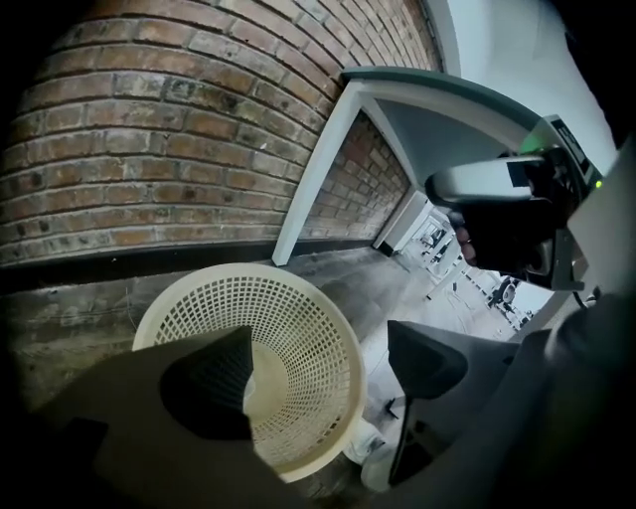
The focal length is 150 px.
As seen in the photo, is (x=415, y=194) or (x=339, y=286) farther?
(x=415, y=194)

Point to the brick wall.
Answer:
[180,130]

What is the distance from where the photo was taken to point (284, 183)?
467mm

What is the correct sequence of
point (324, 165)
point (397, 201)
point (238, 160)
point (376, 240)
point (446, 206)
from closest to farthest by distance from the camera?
1. point (446, 206)
2. point (238, 160)
3. point (324, 165)
4. point (397, 201)
5. point (376, 240)

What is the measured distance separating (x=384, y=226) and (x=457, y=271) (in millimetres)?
801

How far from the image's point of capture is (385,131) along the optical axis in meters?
0.50

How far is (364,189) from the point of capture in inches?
30.81

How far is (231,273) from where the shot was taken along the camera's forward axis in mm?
187

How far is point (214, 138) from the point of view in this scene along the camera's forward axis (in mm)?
255

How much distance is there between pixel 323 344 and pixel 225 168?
1.455ft

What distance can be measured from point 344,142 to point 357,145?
0.08m

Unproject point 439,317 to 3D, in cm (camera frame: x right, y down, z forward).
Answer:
(99.2, 54.4, 100.0)

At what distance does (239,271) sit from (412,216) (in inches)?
59.81

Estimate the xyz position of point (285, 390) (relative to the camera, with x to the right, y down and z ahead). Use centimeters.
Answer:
(-7.4, 29.3, 24.8)

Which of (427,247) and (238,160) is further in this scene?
(427,247)

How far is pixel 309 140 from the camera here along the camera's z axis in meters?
0.41

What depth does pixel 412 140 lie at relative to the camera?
509mm

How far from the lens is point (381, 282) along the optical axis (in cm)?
97.7
